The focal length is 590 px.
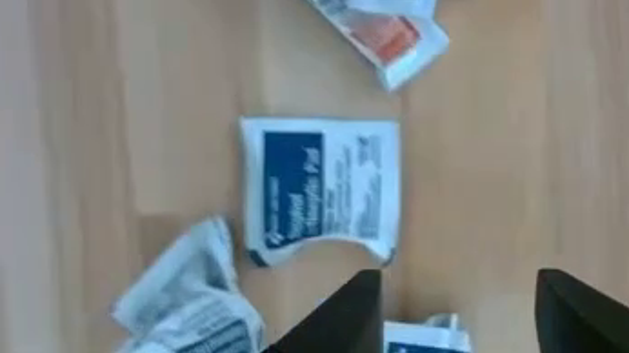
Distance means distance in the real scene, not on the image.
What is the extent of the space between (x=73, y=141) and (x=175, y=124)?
1.27 inches

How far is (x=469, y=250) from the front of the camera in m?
0.187

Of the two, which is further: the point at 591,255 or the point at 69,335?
the point at 69,335

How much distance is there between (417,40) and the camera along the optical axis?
18.1 cm

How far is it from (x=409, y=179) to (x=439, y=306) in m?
0.043

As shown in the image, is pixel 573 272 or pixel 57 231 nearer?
pixel 573 272

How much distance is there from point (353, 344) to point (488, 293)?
0.410ft

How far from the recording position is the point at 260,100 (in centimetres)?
19.4

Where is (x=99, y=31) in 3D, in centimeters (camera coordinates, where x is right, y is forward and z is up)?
(-6.5, 19.9, 4.5)

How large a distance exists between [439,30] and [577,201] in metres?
0.071

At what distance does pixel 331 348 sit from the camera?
7.3 cm

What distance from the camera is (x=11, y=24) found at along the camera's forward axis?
0.664 feet

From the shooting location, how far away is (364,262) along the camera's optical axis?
192mm

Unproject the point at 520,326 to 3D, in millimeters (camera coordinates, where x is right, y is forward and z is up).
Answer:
(68, 186, -50)

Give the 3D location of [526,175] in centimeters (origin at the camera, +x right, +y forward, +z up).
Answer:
(6.9, 18.4, 0.0)

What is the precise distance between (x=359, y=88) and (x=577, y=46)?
72mm

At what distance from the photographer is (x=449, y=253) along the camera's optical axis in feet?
0.618

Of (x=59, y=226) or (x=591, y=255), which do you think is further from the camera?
(x=59, y=226)

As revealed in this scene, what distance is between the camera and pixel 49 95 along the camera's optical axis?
0.663 ft

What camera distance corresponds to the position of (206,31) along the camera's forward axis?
0.640 ft
